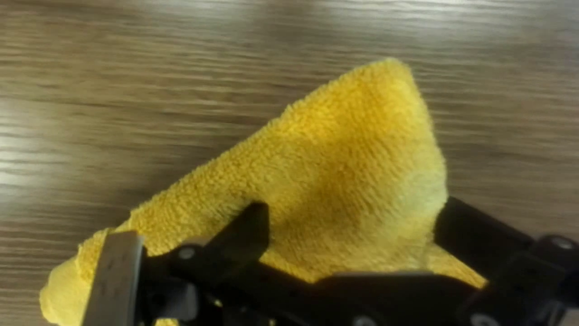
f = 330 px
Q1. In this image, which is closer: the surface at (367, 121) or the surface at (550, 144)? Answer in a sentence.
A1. The nearer one is the surface at (367, 121).

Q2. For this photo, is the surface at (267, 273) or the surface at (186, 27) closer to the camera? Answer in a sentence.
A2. The closer one is the surface at (267, 273).

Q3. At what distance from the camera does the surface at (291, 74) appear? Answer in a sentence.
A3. Its depth is about 137 mm.

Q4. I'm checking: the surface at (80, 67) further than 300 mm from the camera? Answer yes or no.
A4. no

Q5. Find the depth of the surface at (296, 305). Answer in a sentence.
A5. The camera is 79 mm from the surface at (296, 305).

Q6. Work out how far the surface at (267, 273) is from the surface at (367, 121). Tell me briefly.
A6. Best guess: 71 mm.

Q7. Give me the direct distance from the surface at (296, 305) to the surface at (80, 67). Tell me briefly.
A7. 123 mm or so.

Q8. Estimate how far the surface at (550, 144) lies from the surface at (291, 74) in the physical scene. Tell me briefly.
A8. Estimated: 122 mm.

